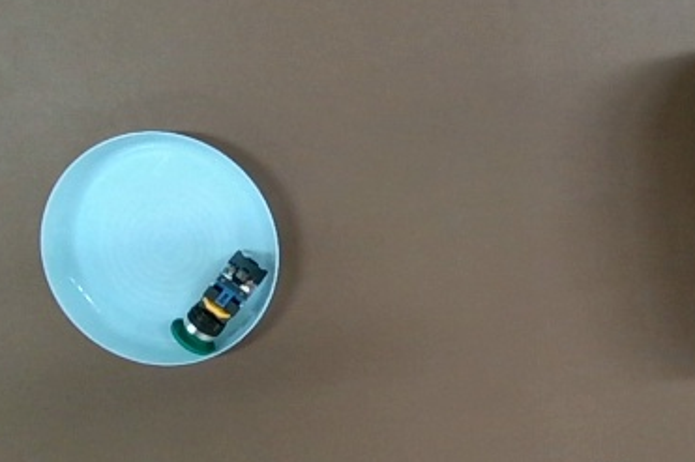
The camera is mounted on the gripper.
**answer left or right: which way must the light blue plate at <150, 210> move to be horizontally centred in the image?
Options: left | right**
right

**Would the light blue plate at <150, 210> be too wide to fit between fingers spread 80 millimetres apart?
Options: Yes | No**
Yes

